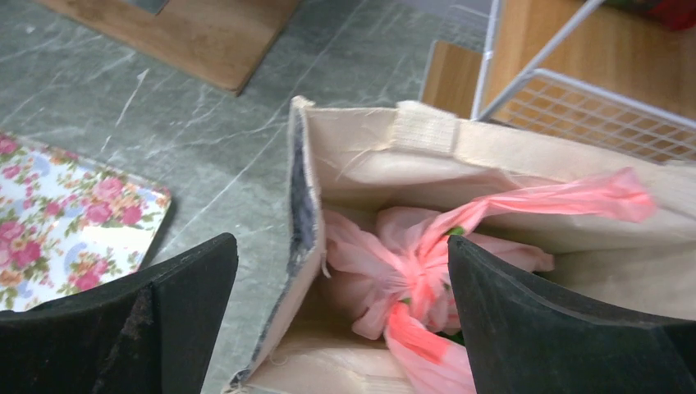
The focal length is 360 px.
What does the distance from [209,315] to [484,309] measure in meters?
0.090

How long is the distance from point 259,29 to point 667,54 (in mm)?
512

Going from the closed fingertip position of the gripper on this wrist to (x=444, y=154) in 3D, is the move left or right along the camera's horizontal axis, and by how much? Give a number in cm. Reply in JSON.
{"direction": "right", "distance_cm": 6.3}

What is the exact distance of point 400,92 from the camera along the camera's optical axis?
1.868 ft

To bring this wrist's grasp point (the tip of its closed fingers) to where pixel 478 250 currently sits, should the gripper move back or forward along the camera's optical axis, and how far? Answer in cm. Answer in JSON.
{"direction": "back", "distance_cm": 3.1}

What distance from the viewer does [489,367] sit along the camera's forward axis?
10.2 cm

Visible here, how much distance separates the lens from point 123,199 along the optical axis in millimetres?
465

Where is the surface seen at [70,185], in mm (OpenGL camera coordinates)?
(-371, 12, -461)

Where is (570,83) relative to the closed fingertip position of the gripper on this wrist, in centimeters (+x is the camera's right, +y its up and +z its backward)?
(13.3, 8.5, -6.0)

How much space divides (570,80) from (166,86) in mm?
521

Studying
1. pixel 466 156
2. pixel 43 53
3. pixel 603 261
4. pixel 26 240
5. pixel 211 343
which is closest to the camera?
pixel 211 343

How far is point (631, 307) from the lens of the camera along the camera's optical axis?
30.9 centimetres

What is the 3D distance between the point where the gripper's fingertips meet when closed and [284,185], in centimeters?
36.6

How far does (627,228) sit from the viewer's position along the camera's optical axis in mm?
284

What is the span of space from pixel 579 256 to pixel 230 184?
441 millimetres

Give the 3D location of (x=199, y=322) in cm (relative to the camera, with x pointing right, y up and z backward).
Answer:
(-4.9, -4.1, -11.3)

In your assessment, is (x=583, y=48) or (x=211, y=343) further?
(x=583, y=48)

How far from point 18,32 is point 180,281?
662 mm

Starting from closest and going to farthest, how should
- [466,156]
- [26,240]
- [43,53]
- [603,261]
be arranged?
[466,156]
[603,261]
[26,240]
[43,53]

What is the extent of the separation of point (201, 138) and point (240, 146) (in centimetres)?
5.5

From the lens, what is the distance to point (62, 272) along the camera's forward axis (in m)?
0.430

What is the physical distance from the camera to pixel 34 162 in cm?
46.4

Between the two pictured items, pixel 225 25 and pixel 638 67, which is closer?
pixel 638 67

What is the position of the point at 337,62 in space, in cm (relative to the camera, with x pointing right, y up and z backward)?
(-2.7, 21.3, -57.1)

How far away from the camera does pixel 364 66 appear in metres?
0.576

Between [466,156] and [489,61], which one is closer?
[466,156]

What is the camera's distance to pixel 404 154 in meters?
0.223
